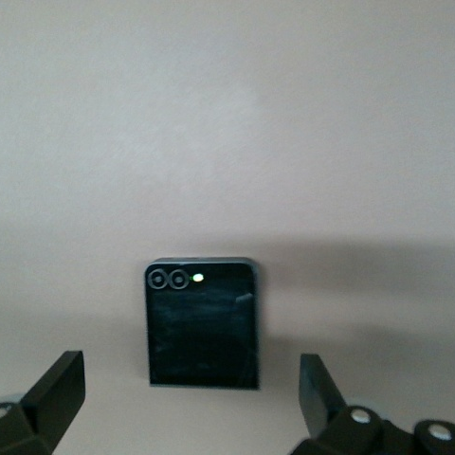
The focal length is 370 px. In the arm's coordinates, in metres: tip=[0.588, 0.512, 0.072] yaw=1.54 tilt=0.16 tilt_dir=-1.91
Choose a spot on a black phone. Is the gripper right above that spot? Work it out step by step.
Black phone: pixel (201, 299)
Spot straight below the gripper: (217, 314)
Gap right in the picture ≈ -0.010 m
Gap up in the picture ≈ 0.011 m
Picture right, in the arm's axes = (cos(yaw), sin(yaw)) = (cos(1.54), sin(1.54)) = (0.031, 1.000)
Picture up, in the arm's axes = (-sin(yaw), cos(yaw)) = (-1.000, 0.031)
Move = gap right · picture right + gap up · picture up = -0.010 · (0.031, 1.000) + 0.011 · (-1.000, 0.031) = (-0.011, -0.010) m
New position = tip + move = (0.588, 0.512) + (-0.011, -0.010) = (0.577, 0.502) m
Distance to move = √((-0.011)² + (-0.010)²) = 0.015 m
Lined up (within 0.02 m)? 0.015 < 0.02, so yes
